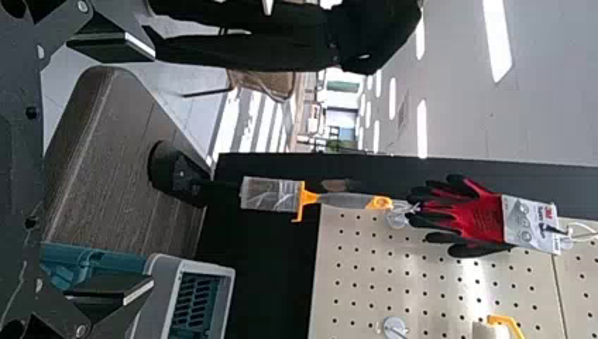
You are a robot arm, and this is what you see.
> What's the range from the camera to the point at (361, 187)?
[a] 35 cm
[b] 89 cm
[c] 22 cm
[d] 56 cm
[d]
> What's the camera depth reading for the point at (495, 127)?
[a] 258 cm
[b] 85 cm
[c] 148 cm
[a]
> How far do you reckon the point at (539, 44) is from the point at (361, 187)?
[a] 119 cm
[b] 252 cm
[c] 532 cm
[b]
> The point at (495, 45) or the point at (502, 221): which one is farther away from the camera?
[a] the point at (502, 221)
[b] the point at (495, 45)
[b]
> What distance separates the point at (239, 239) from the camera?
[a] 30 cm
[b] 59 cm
[b]
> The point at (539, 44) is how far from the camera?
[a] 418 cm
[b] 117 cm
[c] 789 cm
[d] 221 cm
[d]
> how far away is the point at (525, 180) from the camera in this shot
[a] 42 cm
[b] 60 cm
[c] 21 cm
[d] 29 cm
[b]
